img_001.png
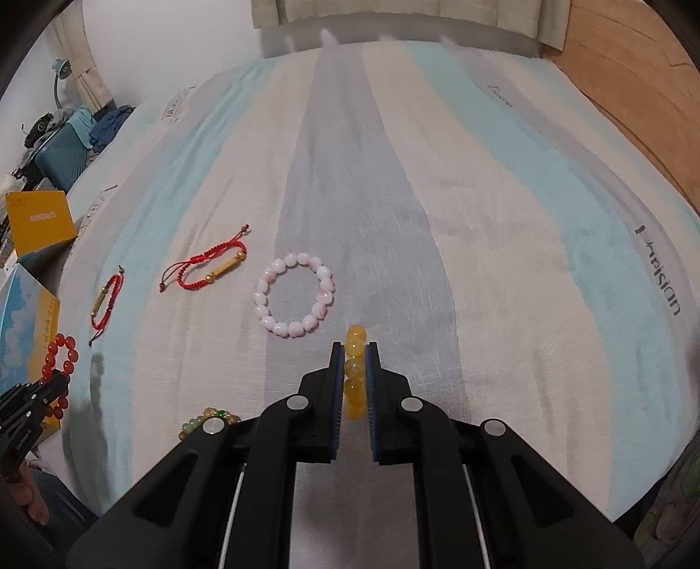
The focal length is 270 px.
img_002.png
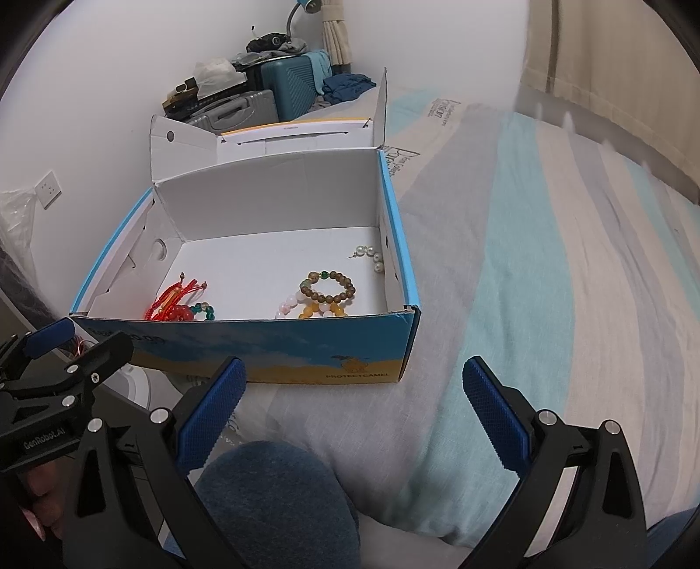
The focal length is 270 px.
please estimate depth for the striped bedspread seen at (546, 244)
approximately 35.2 cm
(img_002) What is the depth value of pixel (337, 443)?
approximately 20.7 cm
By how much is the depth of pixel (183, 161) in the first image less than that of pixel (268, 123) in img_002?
47.1 cm
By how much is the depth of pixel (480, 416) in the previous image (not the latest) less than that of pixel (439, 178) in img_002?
32.5 cm
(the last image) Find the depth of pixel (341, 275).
approximately 31.3 cm
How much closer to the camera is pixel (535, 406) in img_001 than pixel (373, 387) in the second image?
7.9 cm
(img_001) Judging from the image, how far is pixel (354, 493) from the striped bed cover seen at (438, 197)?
approximately 28.4 cm
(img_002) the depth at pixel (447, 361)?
approximately 24.9 cm
